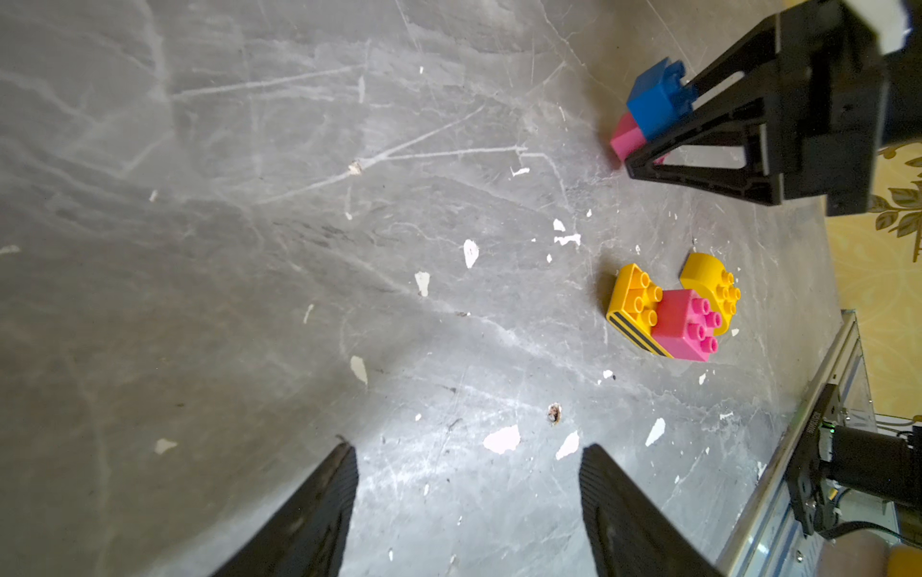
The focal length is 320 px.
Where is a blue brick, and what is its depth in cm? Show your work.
Location: (658, 97)
Opposite edges: (645, 71), (676, 121)
Apparent span = sqrt((676 - 645)**2 + (121 - 71)**2) = 59 px
Physical span ~ 3.4 cm
Depth = focal length * physical span / apparent span = 320 * 3.4 / 59 = 18.4 cm
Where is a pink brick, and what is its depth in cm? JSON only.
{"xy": [624, 141], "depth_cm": 20.1}
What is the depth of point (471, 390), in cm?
15.3
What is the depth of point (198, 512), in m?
0.100
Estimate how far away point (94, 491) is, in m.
0.089
